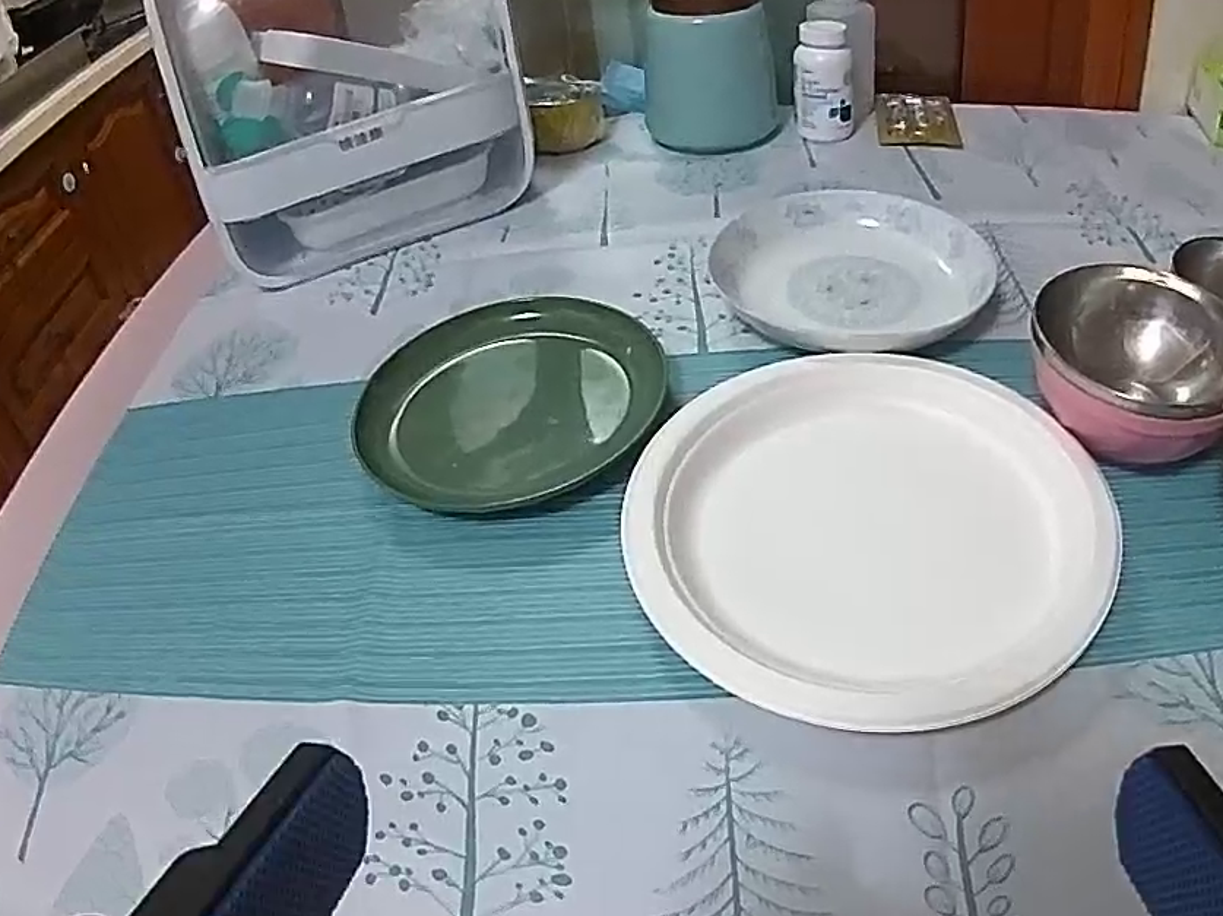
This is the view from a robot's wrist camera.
Query: which one is shorter in length in real life, the large white plate at x=864, y=541 or the teal canister? Format: JSON
Result: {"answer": "teal canister"}
Query: Going by the image alone, is the green plate at x=515, y=402 on the right or the left of the teal canister? Format: JSON
Result: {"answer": "left"}
Query: Using the patterned white plate at x=830, y=271 as the anchor, say whether the green plate at x=515, y=402 is right or left of it in the image. Format: JSON
Result: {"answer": "left"}
Query: Is the width of the green plate at x=515, y=402 greater than 30 cm? Format: JSON
Result: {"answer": false}
Query: The patterned white plate at x=830, y=271 remains still. In the picture, must the teal canister travel down or up to get to it? Format: JSON
Result: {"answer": "down"}
Query: To be at the white bottle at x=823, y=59, must the large white plate at x=864, y=541 go farther from the camera or closer to it? Format: JSON
Result: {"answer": "farther"}
Query: For the teal canister to reach the large white plate at x=864, y=541, which depth direction relative to the camera is needed: farther or closer? Format: JSON
Result: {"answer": "closer"}
Query: Toward which side of the image, left or right, must the white bottle move to be horizontally centred? Format: JSON
Result: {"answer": "left"}
